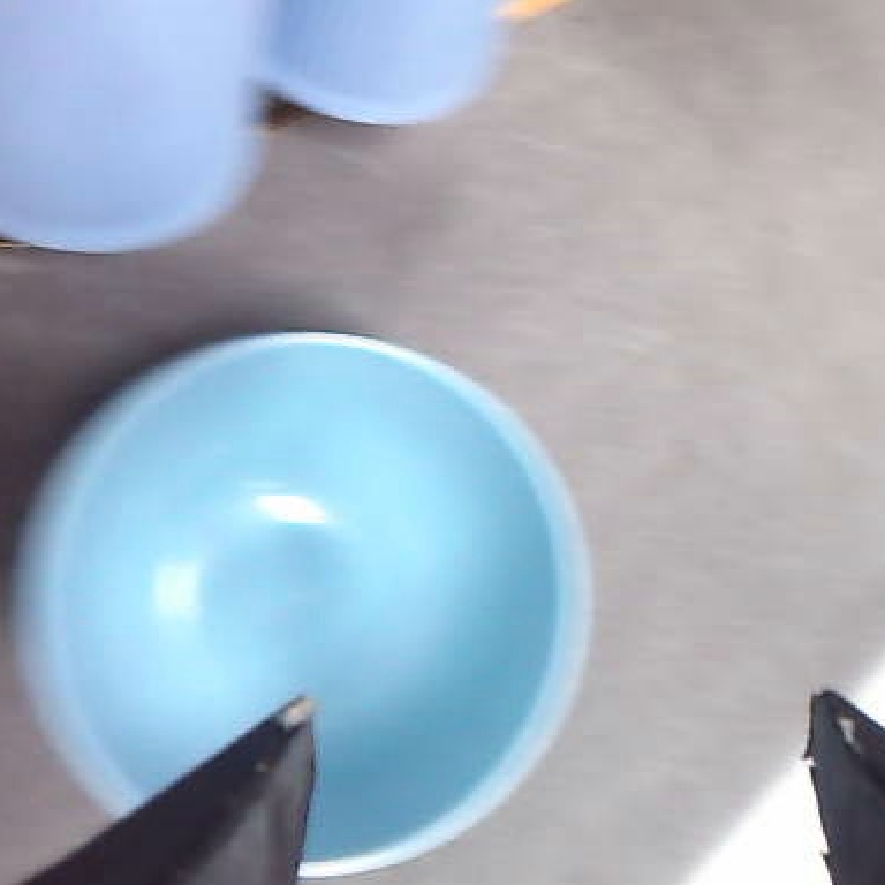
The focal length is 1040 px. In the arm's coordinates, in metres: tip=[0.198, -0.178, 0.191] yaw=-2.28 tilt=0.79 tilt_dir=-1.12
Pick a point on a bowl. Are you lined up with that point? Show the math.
Bowl: at (305, 593)
Spot straight below the gripper: (344, 799)
Gap right in the image ~ -0.011 m
Gap up in the image ~ 0.054 m
Image right, in the arm's axes = (cos(yaw), sin(yaw)) = (cos(-2.28), sin(-2.28)) = (-0.651, -0.759)
Image up, in the arm's axes = (-sin(yaw), cos(yaw)) = (0.759, -0.651)
Move = gap right * image right + gap up * image up = -0.011 * (-0.651, -0.759) + 0.054 * (0.759, -0.651) = (0.048, -0.027) m
Target = tip + move = (0.198, -0.178) + (0.048, -0.027) = (0.246, -0.205) m
Length of the move = sqrt(0.048**2 + (-0.027)**2) = 0.055 m
Lined up (within 0.02 m)? 0.055 >= 0.02, so no
